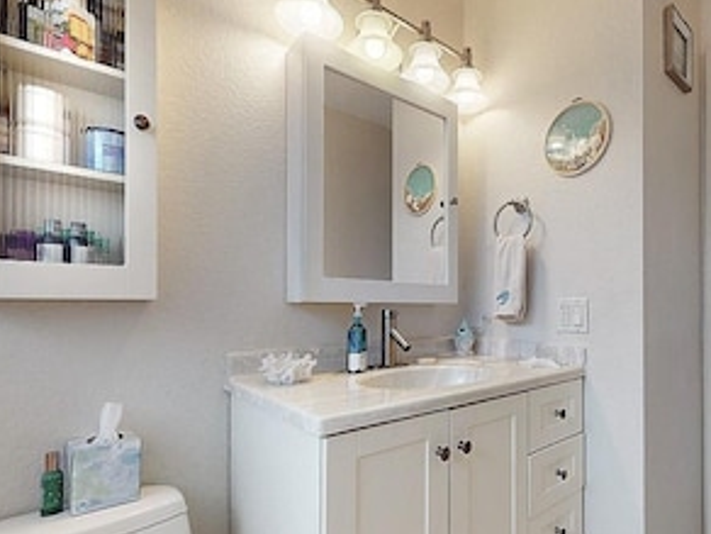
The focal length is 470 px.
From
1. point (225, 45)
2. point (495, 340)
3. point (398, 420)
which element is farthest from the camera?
point (495, 340)

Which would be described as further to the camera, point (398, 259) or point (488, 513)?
point (398, 259)

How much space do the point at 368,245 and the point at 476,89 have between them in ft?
2.53

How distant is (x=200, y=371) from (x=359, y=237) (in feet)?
1.98

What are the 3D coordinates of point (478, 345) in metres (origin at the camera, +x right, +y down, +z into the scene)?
(0.51, 0.31, 1.76)

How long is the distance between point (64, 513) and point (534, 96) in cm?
176

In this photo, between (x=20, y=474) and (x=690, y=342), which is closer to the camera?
(x=20, y=474)

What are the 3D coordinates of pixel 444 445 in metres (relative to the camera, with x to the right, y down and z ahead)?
(0.22, 0.40, 1.01)

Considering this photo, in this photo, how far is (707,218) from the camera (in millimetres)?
1561

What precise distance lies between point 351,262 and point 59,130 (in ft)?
2.49

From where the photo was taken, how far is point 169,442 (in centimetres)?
123

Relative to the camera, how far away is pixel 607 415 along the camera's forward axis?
4.28 feet

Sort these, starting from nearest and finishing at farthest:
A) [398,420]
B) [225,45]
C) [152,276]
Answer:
[398,420] < [152,276] < [225,45]

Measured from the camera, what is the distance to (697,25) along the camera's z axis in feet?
5.42

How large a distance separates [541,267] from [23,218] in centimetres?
139

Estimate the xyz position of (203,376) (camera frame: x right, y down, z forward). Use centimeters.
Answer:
(-36, 29, 128)

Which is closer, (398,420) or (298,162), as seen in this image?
(398,420)

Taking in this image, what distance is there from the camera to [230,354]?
133 cm

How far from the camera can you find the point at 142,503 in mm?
1040

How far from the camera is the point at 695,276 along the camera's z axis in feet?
5.00

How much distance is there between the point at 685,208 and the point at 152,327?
5.56 feet

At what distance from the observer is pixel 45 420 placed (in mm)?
1112

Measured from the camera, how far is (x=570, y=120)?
1.49 m
